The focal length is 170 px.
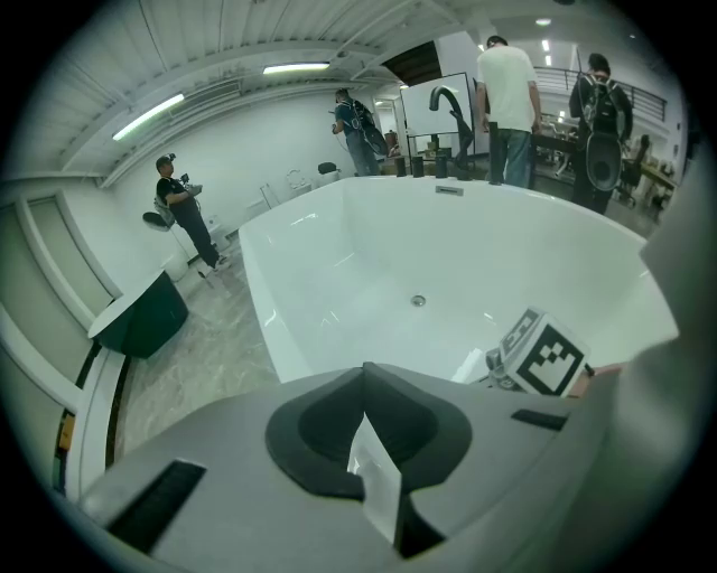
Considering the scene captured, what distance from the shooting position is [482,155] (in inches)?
102.94

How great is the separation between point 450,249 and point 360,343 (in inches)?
20.30

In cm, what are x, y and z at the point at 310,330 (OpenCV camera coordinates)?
(-22.2, 20.3, 72.0)

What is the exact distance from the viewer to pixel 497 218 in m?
0.440

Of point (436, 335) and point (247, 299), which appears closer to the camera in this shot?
point (436, 335)

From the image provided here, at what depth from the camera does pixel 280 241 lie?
0.836 meters

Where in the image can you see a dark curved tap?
(450, 110)

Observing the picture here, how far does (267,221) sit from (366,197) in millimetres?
539

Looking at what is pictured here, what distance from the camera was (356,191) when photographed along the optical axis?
0.892 m

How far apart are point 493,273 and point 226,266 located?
262.9 cm

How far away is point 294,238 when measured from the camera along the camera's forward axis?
87.1 centimetres

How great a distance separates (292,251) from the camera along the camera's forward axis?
87.8 cm

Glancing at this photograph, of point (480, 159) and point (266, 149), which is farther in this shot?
point (266, 149)

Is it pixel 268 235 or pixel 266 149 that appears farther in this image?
pixel 266 149

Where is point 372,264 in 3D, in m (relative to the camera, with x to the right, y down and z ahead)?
(0.066, -0.118, 0.977)

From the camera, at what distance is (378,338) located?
0.650 m

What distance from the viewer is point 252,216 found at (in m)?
2.710

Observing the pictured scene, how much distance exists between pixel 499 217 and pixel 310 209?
883 millimetres
